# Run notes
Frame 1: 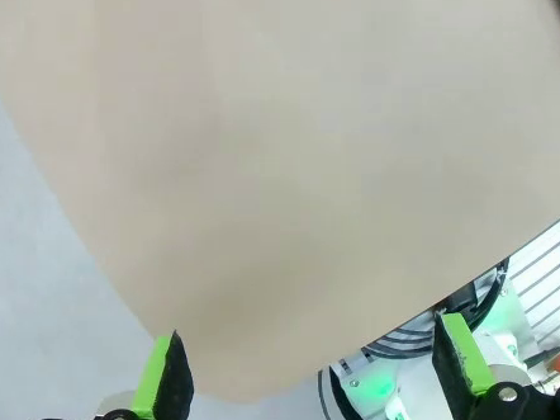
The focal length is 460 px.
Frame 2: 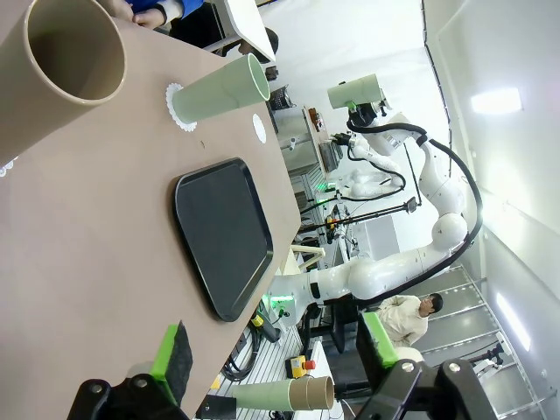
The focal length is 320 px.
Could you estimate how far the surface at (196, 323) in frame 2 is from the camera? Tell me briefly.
44.7 cm.

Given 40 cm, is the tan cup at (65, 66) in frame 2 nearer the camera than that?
Yep

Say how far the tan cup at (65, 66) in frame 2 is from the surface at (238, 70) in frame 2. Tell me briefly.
32.4 cm

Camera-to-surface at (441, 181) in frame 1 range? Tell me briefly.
I'd say 33.4 cm.

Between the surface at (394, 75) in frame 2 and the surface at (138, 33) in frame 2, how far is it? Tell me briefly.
About 285.4 cm, straight-line.

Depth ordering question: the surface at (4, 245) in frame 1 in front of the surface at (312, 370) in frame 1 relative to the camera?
Nope

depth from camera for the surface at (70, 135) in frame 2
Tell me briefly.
I'd say 29.8 cm.

